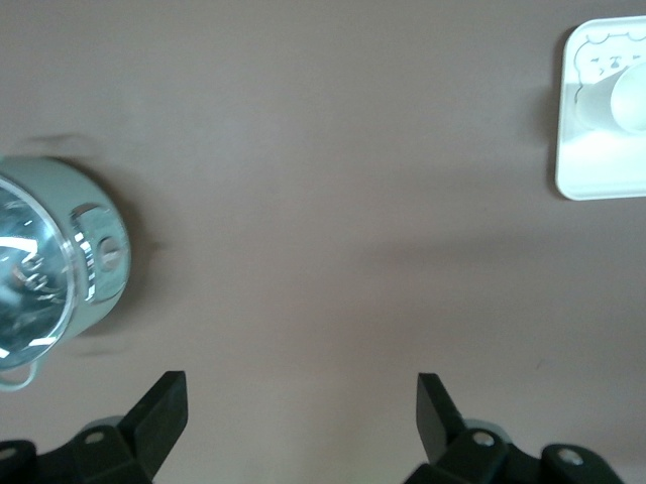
### Could you estimate how far the point at column 446, row 218 is from the camera?
541 millimetres

### Please tell me the depth of the point at column 378, row 281 as seen from the camera.
563 millimetres

### If I'm looking through this camera, how far away is the point at column 318, row 274?
562 millimetres

### What distance is the point at column 587, row 191 from the camera at?
521 millimetres

### Looking at this photo, what's the depth of the point at column 15, row 332?
492 millimetres

### What's the straight distance from the point at column 587, row 191 over to the point at column 318, row 274?
383 millimetres

### If I'm looking through this camera, how far away is the point at column 629, row 172?
516 millimetres

### From this vantage point, how far off is the point at column 157, row 371?
601 millimetres

